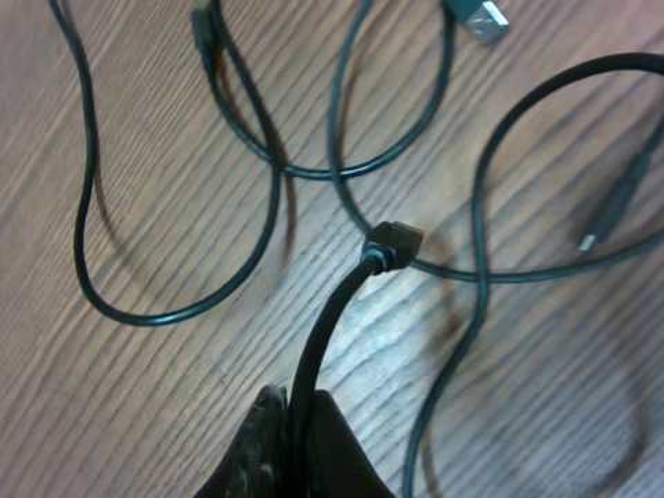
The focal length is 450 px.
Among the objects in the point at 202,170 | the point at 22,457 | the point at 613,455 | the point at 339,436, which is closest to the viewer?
the point at 339,436

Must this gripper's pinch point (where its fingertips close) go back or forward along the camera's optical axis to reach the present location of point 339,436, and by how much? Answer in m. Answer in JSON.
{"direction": "back", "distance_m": 0.023}

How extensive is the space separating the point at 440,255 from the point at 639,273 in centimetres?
7.5

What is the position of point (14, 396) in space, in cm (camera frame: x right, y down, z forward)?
(-19.7, 9.2, 26.6)

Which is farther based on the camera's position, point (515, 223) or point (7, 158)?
point (7, 158)

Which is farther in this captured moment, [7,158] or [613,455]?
[7,158]

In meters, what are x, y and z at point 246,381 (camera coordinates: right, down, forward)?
(-0.043, 0.066, 0.223)

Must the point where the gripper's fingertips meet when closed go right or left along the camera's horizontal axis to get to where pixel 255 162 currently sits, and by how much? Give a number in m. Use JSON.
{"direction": "left", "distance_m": 0.034}

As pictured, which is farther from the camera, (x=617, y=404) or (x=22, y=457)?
(x=22, y=457)

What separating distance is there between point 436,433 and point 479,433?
18 mm

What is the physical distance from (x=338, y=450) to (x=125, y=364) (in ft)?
0.70

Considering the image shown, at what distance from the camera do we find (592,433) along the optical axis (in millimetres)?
181

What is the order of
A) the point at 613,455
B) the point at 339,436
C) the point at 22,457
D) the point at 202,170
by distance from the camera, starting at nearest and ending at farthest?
the point at 339,436
the point at 613,455
the point at 202,170
the point at 22,457

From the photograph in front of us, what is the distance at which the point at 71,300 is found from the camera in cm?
25.7

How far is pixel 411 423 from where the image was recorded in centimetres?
19.9

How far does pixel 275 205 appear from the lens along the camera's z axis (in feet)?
0.72

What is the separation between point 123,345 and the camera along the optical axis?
0.803 ft

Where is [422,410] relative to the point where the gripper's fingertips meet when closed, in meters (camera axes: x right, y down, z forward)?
(0.045, 0.036, 0.103)

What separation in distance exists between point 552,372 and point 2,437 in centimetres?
31.4

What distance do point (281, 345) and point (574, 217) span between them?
14.0 cm

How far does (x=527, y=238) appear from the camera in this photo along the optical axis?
19.1 centimetres

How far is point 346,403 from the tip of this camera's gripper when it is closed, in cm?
12.0

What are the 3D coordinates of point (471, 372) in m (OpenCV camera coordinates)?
(0.059, 0.053, 0.194)

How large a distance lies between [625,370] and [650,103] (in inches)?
4.12

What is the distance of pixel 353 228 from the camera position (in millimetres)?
212

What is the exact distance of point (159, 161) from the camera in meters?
0.24

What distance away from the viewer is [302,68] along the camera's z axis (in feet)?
0.73
